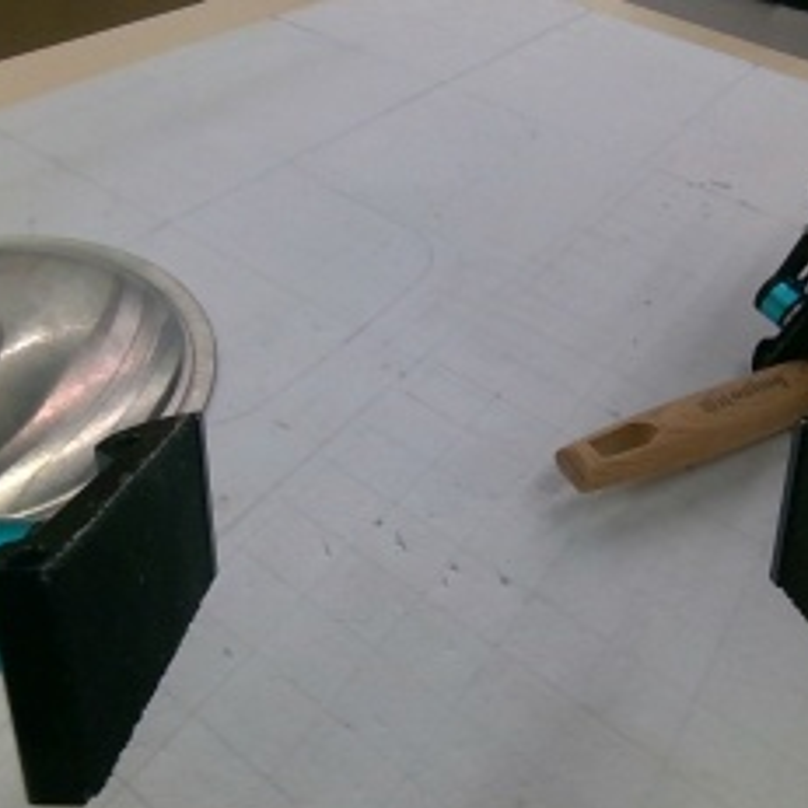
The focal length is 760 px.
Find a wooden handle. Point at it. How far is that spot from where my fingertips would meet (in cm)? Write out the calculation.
Where the fingertips would meet: at (485, 470), depth: about 11.4 cm
Wooden handle: at (732, 414), depth: about 24.1 cm
Forward = object depth - fingertip depth = 24.1 - 11.4 = 12.7 cm
Right of the fingertips: about 9.0 cm
Down from the fingertips: about -0.9 cm
Total distance = sqrt(forward^2 + right^2 + down^2) = sqrt(12.7^2 + 9.0^2 + (-0.9)^2) = 15.6 cm
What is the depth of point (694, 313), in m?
0.306
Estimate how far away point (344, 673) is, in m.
0.188
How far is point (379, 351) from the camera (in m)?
0.270
